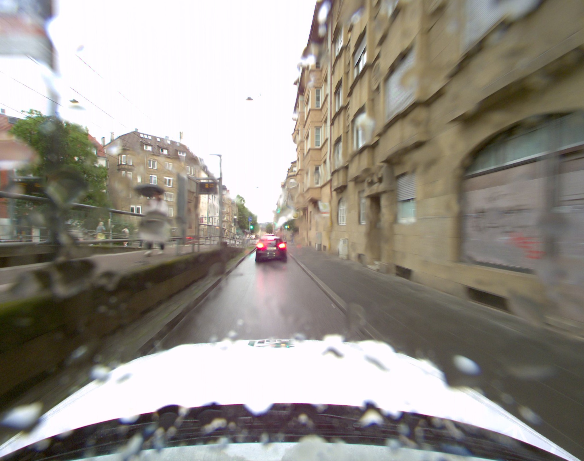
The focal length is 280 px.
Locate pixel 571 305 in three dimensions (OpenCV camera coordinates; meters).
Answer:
(4.07, 1.10, 4.47)

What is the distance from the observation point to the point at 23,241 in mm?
2359

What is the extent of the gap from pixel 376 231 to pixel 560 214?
274 inches

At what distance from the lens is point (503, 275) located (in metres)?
5.38

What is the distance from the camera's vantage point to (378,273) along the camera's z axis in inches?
391

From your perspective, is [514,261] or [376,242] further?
[376,242]

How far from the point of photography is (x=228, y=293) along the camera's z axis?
7.06 meters

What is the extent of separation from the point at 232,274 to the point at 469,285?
7.52m

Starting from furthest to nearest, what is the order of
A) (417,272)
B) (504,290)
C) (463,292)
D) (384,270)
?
(384,270) > (417,272) > (463,292) > (504,290)

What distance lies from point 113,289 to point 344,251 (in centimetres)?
1310

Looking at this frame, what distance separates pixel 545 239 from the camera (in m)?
4.81

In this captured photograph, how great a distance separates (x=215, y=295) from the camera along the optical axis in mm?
6826

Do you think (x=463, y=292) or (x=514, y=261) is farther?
(x=463, y=292)

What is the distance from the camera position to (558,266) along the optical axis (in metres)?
4.73

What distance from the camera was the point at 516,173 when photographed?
17.8 ft

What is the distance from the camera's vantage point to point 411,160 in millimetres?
8679

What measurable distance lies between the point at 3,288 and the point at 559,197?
749cm

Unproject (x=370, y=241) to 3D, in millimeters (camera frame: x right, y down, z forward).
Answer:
(3123, 438, 11702)

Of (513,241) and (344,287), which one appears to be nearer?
(513,241)

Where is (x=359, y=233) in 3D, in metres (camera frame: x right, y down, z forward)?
(3.11, 0.16, 13.53)

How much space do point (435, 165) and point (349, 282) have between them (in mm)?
3785

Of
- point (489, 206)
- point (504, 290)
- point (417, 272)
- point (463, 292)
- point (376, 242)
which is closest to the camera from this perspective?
point (504, 290)

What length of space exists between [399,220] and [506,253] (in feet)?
13.9
